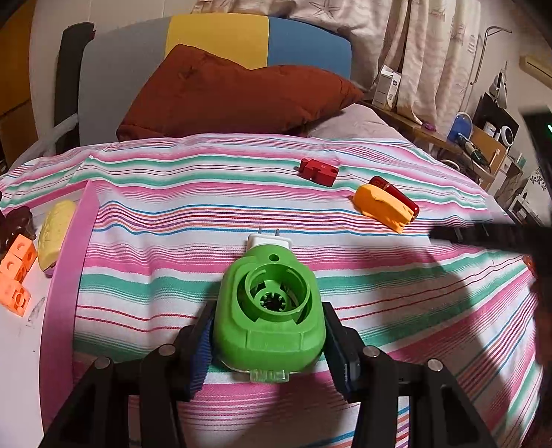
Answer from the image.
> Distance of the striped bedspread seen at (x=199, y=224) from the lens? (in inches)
6.8 in.
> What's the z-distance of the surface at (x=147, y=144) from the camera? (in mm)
282 mm.
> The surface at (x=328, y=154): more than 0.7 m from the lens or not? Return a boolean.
False
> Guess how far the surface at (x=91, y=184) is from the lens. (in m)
0.148 m.
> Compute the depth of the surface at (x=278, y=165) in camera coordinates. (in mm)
276 mm.
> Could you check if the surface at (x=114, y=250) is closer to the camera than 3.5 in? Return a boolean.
False
